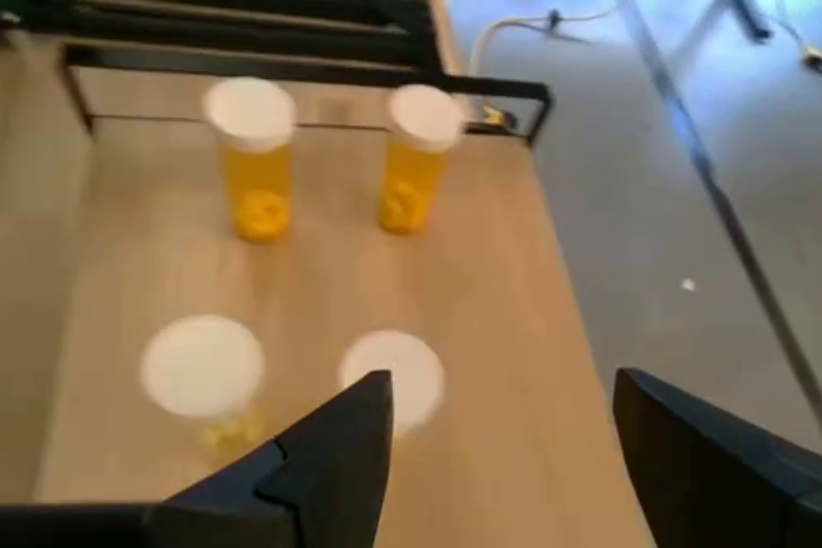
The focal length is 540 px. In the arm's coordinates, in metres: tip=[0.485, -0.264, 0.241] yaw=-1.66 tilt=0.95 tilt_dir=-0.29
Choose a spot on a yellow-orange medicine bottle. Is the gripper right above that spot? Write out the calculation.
Yellow-orange medicine bottle: at (249, 108)
Where the gripper would land: (417, 494)
Offset right in the image: about -0.073 m
Offset up in the image: about 0.097 m
Image right, in the arm's axes = (cos(yaw), sin(yaw)) = (cos(-1.66), sin(-1.66)) = (-0.089, -0.996)
Image up, in the arm's axes = (-sin(yaw), cos(yaw)) = (0.996, -0.089)
Move = offset right * image right + offset up * image up = -0.073 * (-0.089, -0.996) + 0.097 * (0.996, -0.089) = (0.103, 0.064) m
Goal = tip + move = (0.485, -0.264) + (0.103, 0.064) = (0.588, -0.200) m
Distance to move = sqrt(0.103^2 + 0.064^2) = 0.121 m
Lined up (within 0.02 m)? 0.121 >= 0.02, so no
